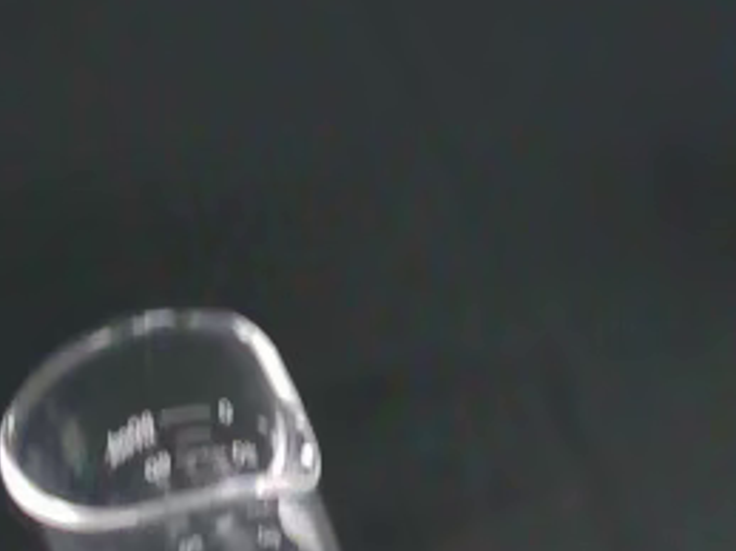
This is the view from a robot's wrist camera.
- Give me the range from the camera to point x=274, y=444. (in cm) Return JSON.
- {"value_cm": 32.2}
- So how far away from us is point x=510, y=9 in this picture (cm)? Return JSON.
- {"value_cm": 51.2}
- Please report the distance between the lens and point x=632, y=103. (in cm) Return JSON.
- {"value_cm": 46.8}
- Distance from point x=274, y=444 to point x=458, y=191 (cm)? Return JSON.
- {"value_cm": 14.9}
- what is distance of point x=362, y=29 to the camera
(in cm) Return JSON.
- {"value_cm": 52.0}
